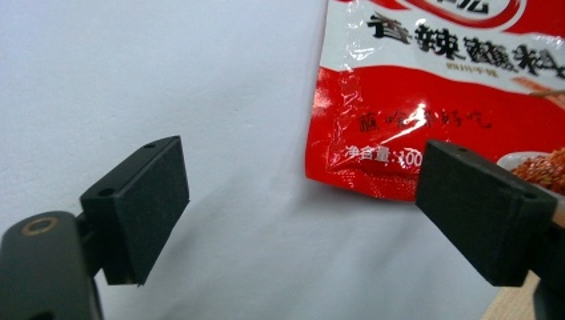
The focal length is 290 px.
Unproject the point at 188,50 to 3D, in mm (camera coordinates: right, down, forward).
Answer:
(-51, -60, 156)

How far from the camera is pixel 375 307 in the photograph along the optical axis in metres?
0.112

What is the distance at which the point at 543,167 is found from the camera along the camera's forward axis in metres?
0.136

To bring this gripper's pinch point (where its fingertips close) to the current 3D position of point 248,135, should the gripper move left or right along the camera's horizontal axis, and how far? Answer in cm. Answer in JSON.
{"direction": "left", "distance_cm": 2.6}

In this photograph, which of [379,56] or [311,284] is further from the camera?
[379,56]

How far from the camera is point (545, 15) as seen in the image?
0.191 meters

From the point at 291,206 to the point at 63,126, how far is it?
109 mm

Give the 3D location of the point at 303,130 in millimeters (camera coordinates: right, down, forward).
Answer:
(10, -15, 142)

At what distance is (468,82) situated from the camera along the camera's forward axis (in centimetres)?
16.0

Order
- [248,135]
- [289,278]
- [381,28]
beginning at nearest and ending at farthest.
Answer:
[289,278] < [248,135] < [381,28]

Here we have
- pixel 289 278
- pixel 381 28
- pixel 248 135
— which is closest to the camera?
pixel 289 278

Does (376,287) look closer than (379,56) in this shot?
Yes

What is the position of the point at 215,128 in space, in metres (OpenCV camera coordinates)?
(-0.032, -0.015, 0.137)

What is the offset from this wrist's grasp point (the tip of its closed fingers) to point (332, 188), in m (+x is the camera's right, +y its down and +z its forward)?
(0.013, 0.011, 0.019)

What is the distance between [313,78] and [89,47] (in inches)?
4.69

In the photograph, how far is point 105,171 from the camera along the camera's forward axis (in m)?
0.123

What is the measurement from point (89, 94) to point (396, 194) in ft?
0.501

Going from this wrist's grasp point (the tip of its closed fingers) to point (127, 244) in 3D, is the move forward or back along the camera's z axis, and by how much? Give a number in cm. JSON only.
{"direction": "back", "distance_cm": 4.3}

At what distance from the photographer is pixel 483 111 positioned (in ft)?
0.500

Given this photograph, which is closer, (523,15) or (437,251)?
(437,251)

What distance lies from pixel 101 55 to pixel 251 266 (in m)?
0.131

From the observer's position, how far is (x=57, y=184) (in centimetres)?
11.9

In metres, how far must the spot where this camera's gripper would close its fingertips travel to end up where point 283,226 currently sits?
0.029

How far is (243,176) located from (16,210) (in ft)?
0.293

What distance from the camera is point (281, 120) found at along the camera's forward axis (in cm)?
14.3

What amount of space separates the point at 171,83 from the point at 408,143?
0.120m

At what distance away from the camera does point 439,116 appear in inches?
5.73
